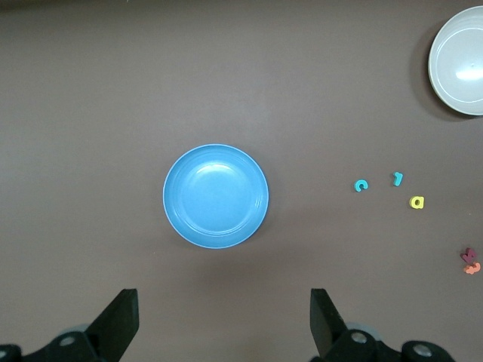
The blue plate width, in inches?
Answer:
approximately 7.8 inches
Tell me how far into the scene the blue plate sits, measured from the camera. I need it in inches.
Answer:
approximately 22.4 inches
